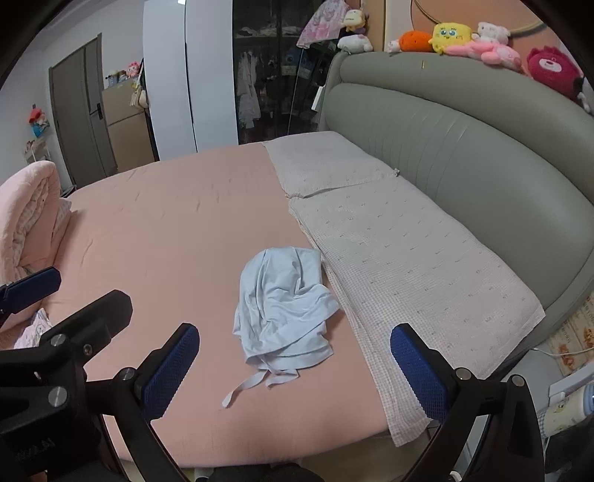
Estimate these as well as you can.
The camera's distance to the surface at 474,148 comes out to 396 millimetres.
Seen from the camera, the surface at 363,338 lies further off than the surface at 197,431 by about 117 millimetres.
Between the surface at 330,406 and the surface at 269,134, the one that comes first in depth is the surface at 330,406.
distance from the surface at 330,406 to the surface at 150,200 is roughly 902 millimetres
